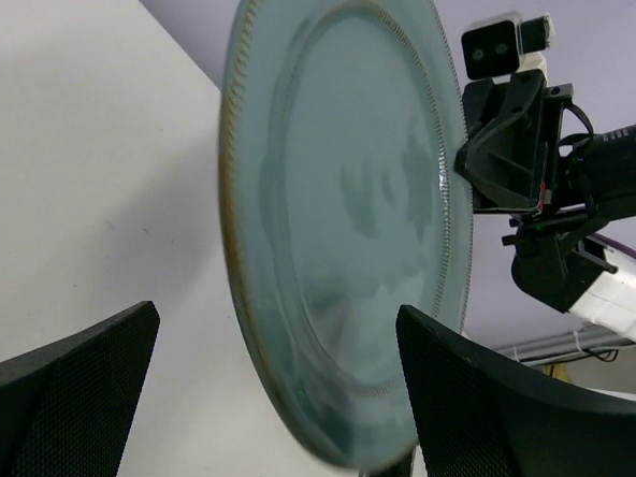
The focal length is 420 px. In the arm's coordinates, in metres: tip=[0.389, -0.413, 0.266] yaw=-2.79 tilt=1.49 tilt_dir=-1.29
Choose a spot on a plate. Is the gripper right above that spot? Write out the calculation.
Plate: pixel (346, 204)
Going straight down, the gripper lands at: (54, 421)
Error right in the picture ≈ 0.020 m
Error up in the picture ≈ 0.048 m
Picture right, in the arm's axes = (cos(yaw), sin(yaw)) = (cos(-2.79), sin(-2.79)) = (-0.939, -0.344)
Picture up, in the arm's axes = (-sin(yaw), cos(yaw)) = (0.344, -0.939)
Move = error right · picture right + error up · picture up = 0.020 · (-0.939, -0.344) + 0.048 · (0.344, -0.939) = (-0.002, -0.052) m
Goal = tip + move = (0.389, -0.413) + (-0.002, -0.052) = (0.387, -0.465) m
Distance to move = √((-0.002)² + (-0.052)²) = 0.052 m
Lined up (within 0.02 m)? 0.052 ≥ 0.02, so no
